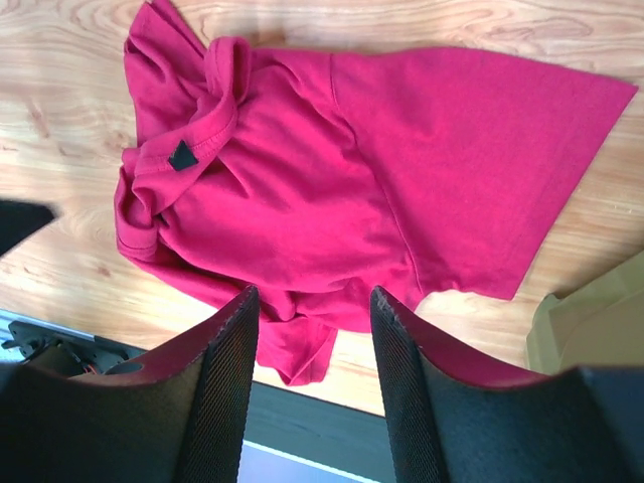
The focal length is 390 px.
Operator: Align with the red cloth at [417, 173]: left or right?
Robot: Right, judging by the image.
Operator: Could you estimate how far the red cloth at [417, 173] is from the camera? (Unit: millimeters)
Robot: The red cloth at [417, 173] sits about 283 millimetres away.
